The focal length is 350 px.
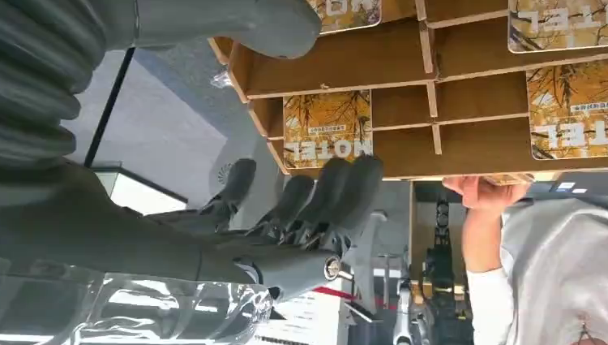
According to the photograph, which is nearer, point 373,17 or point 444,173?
point 373,17

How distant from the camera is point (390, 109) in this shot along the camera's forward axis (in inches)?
7.62

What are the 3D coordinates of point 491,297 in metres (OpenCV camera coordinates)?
(0.363, 0.242, 0.667)

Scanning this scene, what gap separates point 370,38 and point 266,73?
6.2cm

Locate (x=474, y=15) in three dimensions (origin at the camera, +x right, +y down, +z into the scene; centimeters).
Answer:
(7.0, -6.4, 14.0)

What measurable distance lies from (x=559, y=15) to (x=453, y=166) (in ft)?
0.285

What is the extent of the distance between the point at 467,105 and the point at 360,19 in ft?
0.248

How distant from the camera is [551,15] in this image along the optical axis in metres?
0.127

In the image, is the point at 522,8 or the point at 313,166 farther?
the point at 313,166

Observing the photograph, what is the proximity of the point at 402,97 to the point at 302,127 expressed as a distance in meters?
0.060

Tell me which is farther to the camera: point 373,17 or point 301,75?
point 301,75

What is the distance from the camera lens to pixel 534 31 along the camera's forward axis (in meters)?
0.129

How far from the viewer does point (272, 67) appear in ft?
0.665

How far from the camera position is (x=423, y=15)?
0.479 ft

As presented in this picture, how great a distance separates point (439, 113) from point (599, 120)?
0.221ft

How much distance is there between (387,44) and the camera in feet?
0.586

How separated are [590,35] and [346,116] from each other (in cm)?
11.2

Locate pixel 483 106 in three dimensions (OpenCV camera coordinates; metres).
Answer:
(0.090, -0.033, 0.172)

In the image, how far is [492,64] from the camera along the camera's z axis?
155 millimetres

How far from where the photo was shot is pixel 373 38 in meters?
0.183

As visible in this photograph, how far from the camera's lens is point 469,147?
192 millimetres
